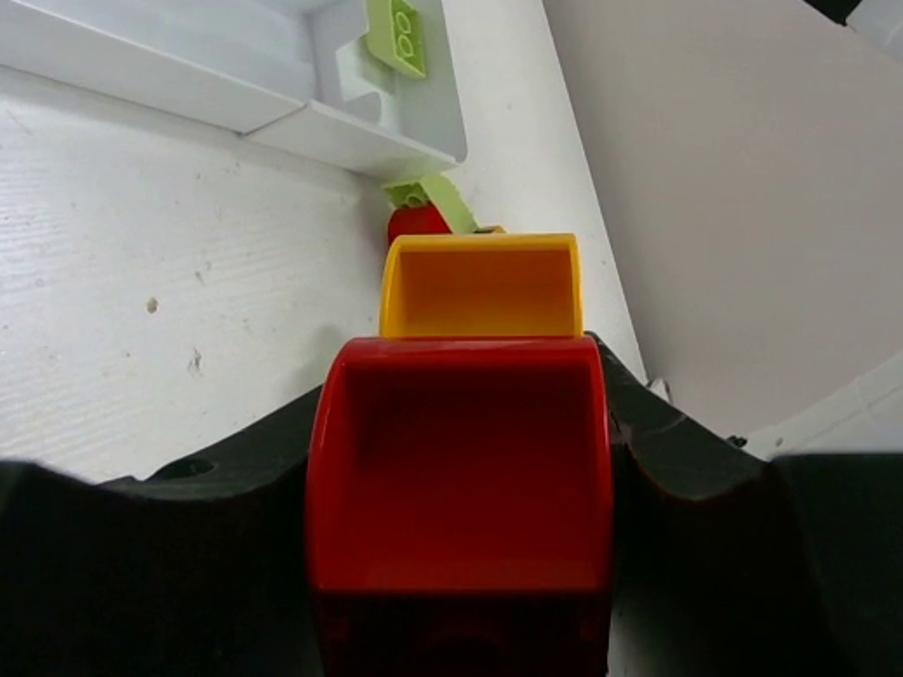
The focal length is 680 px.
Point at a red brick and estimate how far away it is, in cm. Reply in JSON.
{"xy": [463, 469], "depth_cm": 8.5}
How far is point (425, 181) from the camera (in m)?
0.363
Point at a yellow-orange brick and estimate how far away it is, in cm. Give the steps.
Position in the image: (481, 288)
Endpoints: (383, 286), (581, 286)
Span in pixels = 581 - 383 = 198 px
True span ≈ 3.4 cm
Depth = focal length * true span / span in pixels = 680 * 3.4 / 198 = 11.7 cm
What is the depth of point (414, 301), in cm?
12.0
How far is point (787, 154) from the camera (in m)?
0.721
